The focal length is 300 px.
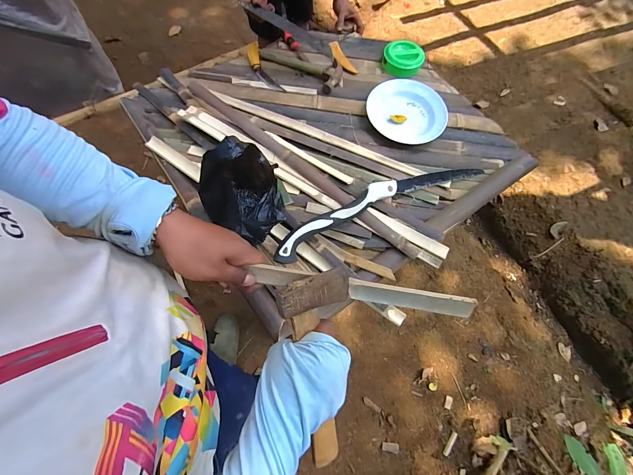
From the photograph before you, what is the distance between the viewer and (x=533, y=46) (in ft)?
6.75

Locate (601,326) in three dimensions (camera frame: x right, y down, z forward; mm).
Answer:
(1440, 449, 1527)

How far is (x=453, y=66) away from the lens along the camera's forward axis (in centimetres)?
197.2

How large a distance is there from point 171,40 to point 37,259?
2540 mm

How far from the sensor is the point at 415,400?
3.993 feet

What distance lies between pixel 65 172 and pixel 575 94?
8.683 ft

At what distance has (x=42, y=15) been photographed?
4.648 feet

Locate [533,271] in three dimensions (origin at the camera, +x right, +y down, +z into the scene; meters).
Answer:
(1.177, 0.184, 1.644)

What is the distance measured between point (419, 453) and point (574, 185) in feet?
5.26

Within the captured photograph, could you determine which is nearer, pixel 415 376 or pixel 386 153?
pixel 386 153

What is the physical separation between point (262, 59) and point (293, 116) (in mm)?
255

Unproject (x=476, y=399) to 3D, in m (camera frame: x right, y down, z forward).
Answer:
(0.655, 0.661, 1.238)

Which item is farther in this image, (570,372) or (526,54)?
(526,54)

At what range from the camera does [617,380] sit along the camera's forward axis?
4.973 feet

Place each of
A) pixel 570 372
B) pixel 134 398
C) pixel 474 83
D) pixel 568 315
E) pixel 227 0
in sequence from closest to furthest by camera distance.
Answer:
pixel 134 398 → pixel 570 372 → pixel 568 315 → pixel 474 83 → pixel 227 0

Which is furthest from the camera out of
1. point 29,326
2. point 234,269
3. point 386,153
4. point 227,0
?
point 227,0

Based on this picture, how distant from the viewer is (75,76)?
1.78 metres

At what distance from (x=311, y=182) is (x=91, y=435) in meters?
0.61

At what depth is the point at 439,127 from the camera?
2.710ft

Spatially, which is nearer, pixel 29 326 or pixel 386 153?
pixel 29 326

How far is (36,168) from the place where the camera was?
0.28 metres

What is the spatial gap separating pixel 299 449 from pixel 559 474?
131.5 cm

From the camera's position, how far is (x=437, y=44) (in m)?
2.02
